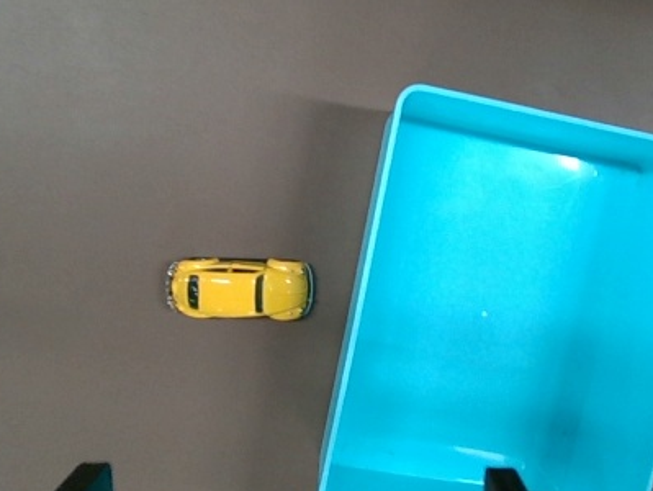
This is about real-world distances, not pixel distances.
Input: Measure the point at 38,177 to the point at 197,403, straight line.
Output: The 3D distance between the point at 38,177 and the point at 197,403 comes to 218 mm.
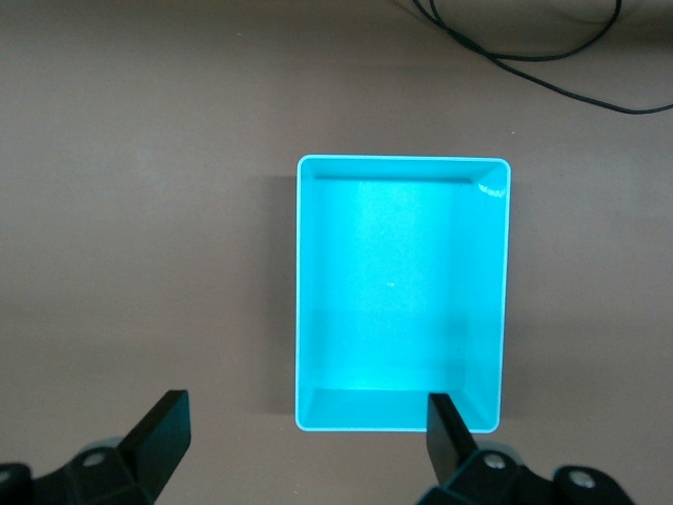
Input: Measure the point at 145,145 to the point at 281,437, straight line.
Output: The 3D distance between the point at 145,145 and the point at 281,437 comes to 449 mm.
